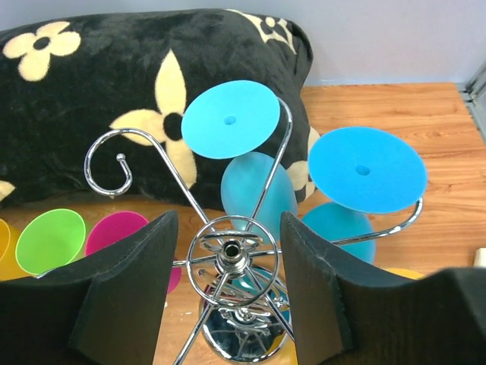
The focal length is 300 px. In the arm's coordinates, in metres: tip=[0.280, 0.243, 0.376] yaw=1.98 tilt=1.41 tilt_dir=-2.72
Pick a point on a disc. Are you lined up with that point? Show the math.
Disc: at (368, 171)
Going straight down, the gripper lands at: (252, 313)
Error right in the image: about 0.088 m
Error up in the image: about 0.046 m
Image right, in the arm's axes = (cos(yaw), sin(yaw)) = (cos(1.98), sin(1.98)) = (-0.398, 0.917)
Image up, in the arm's axes = (-sin(yaw), cos(yaw)) = (-0.917, -0.398)
Move = error right * image right + error up * image up = 0.088 * (-0.398, 0.917) + 0.046 * (-0.917, -0.398) = (-0.077, 0.062) m
Goal = tip + move = (0.280, 0.243) + (-0.077, 0.062) = (0.203, 0.305) m
Length of the move = sqrt((-0.077)^2 + 0.062^2) = 0.099 m
Lined up (within 0.02 m)? 0.099 >= 0.02, so no
